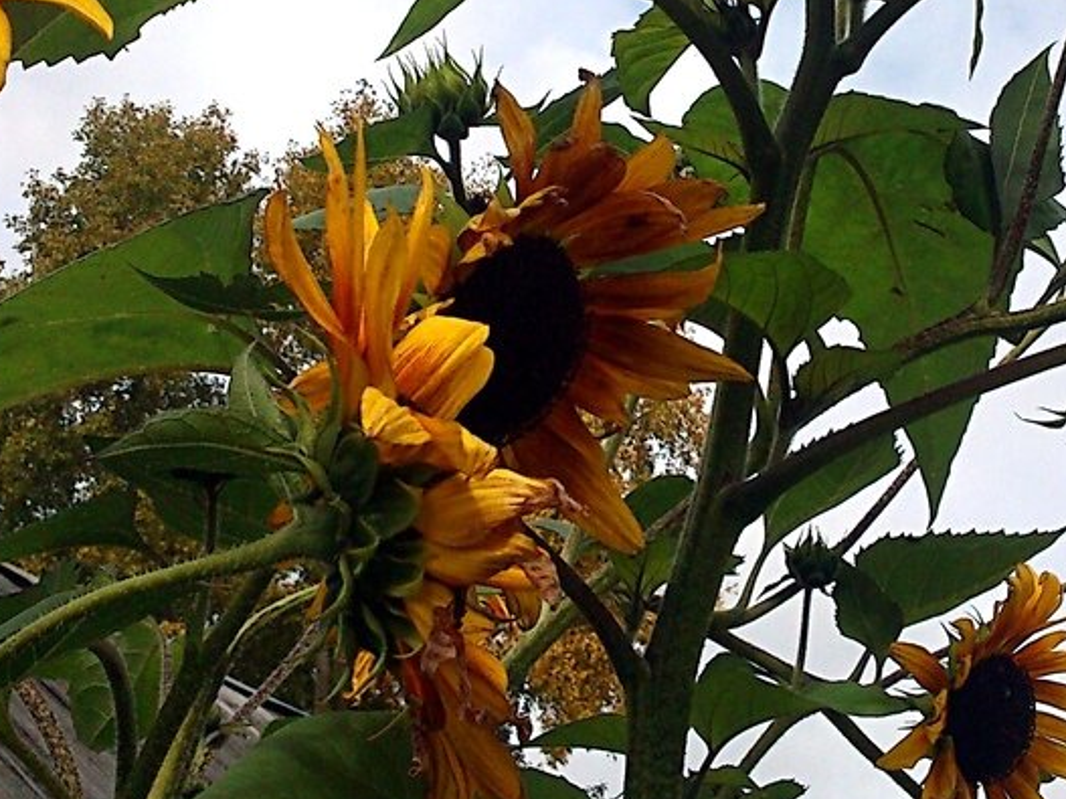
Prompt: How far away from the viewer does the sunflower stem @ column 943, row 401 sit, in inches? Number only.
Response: 43.1

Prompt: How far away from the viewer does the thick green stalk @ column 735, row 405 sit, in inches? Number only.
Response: 44.2

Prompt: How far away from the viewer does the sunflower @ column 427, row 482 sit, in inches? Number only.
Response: 35.4

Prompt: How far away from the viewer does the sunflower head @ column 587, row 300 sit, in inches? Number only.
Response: 41.0

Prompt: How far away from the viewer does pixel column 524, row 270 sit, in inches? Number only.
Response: 40.2

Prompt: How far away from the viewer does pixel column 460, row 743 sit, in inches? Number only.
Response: 36.3

